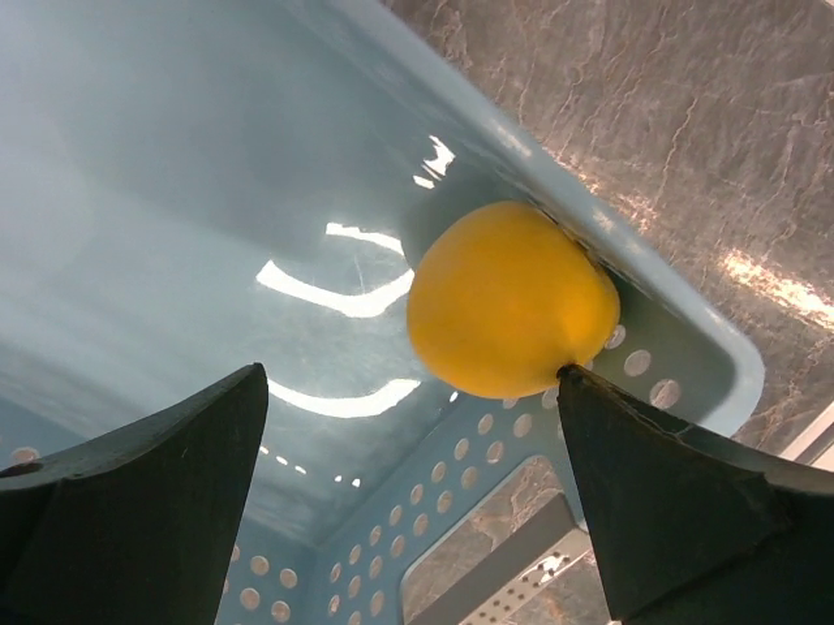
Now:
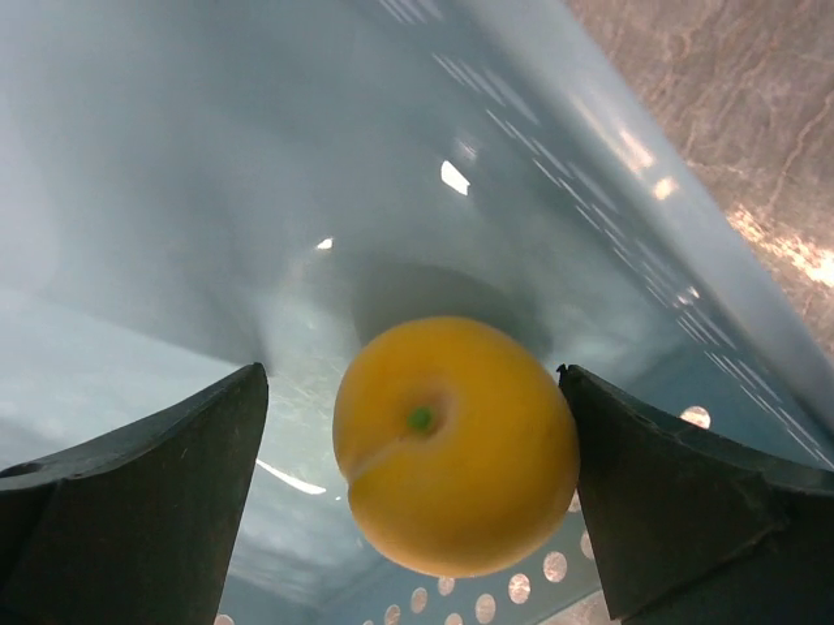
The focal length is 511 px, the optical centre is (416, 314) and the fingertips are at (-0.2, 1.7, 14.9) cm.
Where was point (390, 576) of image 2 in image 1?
[378, 503]
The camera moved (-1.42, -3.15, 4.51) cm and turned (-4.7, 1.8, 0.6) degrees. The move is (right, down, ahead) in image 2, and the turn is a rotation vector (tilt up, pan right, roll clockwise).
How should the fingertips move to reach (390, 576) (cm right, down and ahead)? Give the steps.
Same point in image 1: (378, 503)
Lens distortion: small
With the camera's turn undone = (378, 503) rotated by (4.7, -1.8, -0.6) degrees = (365, 458)
Disparity in y = 458 - 576 = -118 px
Pixels from centre = 458 - 314 = 144 px
Depth = (focal length * move down - pixels from centre * move ahead) / disparity = (511 * (-3.15) - 144 * 4.51) / (-118) = (-1609.65 - 649.44) / (-118) = -2259.09 / (-118) = 19.1 cm
Right of the camera ~ -1.0 cm
Down from the camera ~ 9.9 cm
Offset = (right, down, depth) - fingertips = (-1.0, 9.9, 19.1) - (-0.2, 1.7, 14.9) = (-0.8, 8.2, 4.2) cm
Would the fingertips close on that exact spot? no
